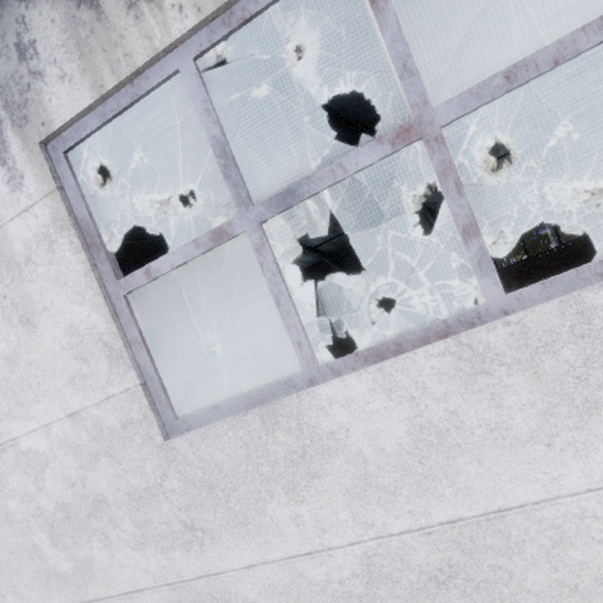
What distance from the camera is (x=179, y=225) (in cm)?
1051

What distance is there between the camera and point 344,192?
1365 centimetres

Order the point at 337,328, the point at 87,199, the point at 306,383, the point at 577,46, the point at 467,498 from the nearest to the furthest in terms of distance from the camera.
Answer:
the point at 577,46
the point at 467,498
the point at 306,383
the point at 87,199
the point at 337,328

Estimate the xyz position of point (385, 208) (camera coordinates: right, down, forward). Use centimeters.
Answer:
(279, -295, 1628)

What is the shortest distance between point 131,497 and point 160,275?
1.57 m

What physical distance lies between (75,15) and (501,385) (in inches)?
128

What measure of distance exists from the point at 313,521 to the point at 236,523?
0.55 m

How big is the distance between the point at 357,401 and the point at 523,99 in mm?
11719

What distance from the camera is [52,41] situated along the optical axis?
328 cm

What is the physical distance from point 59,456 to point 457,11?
7.08m

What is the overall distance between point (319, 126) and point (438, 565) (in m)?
7.93

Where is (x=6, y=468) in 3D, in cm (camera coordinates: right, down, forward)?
(-227, 132, 379)

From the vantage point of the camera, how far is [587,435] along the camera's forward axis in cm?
224

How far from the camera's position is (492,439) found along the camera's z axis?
2.41 metres

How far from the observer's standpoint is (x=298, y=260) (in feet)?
61.4

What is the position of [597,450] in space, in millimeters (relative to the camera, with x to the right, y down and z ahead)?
(1451, 733, 2226)

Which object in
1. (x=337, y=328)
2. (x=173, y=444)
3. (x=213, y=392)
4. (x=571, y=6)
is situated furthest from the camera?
(x=337, y=328)

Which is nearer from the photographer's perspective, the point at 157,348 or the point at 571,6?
the point at 571,6

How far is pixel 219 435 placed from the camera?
3.04 meters

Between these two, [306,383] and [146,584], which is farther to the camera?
[146,584]

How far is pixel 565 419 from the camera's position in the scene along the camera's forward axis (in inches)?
89.5

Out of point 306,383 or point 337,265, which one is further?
point 337,265

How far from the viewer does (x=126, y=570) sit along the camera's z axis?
3.43 m
